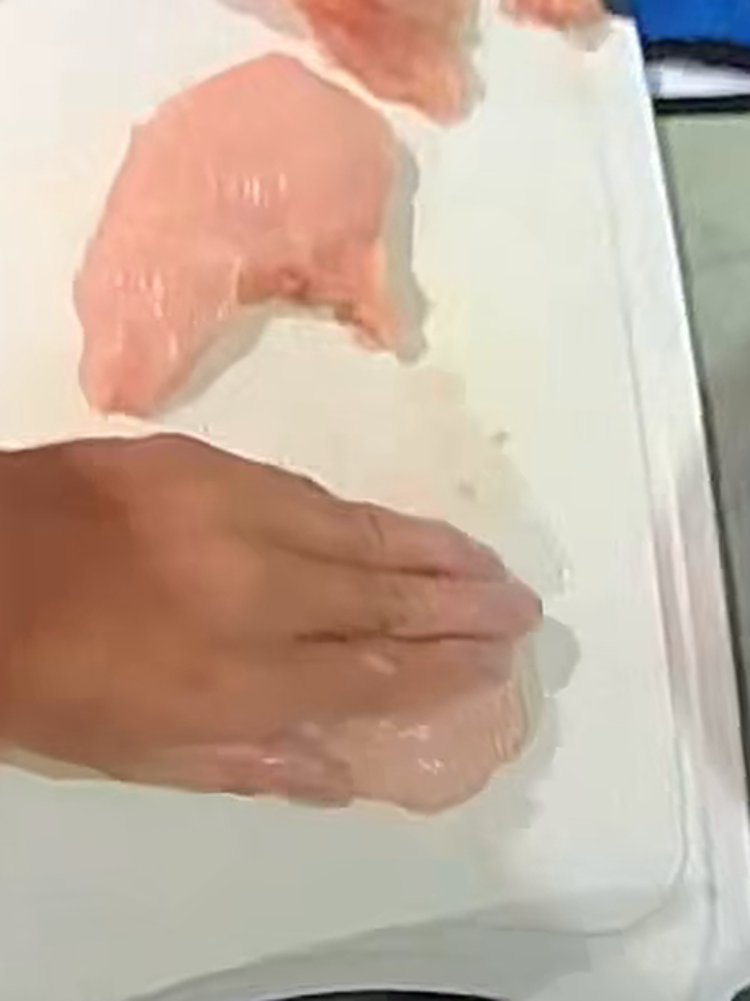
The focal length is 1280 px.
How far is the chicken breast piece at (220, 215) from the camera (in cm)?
37.4
